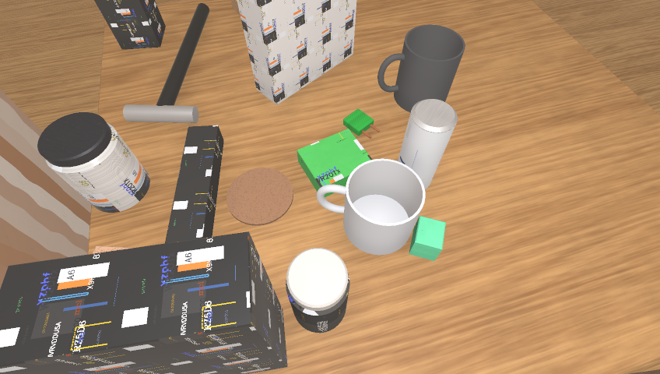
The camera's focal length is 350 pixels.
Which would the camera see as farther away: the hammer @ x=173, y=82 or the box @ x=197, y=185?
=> the hammer
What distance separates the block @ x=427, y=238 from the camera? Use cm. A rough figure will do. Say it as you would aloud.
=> forty-two centimetres
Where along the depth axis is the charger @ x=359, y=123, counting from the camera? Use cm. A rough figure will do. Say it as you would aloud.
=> fifty-six centimetres
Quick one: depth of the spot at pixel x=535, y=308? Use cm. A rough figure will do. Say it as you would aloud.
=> forty-two centimetres
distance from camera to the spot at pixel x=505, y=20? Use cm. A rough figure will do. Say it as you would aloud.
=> seventy-three centimetres
